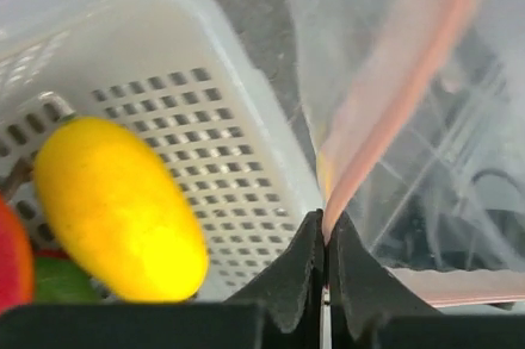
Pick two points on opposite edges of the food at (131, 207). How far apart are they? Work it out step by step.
Real size: about 5.3 cm
Edges: (66, 249), (172, 181)
Size in the image = sqrt((172 - 66)^2 + (249 - 181)^2) = 126 px
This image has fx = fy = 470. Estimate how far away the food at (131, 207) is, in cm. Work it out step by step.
Distance from the camera = focal length * real size / size in the image = 470 * 5.3 / 126 = 19.8 cm
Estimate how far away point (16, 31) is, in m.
0.133
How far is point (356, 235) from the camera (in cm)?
12.0
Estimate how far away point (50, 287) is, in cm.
19.9
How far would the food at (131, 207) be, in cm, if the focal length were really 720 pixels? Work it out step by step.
Distance from the camera = focal length * real size / size in the image = 720 * 5.3 / 126 = 30.3 cm
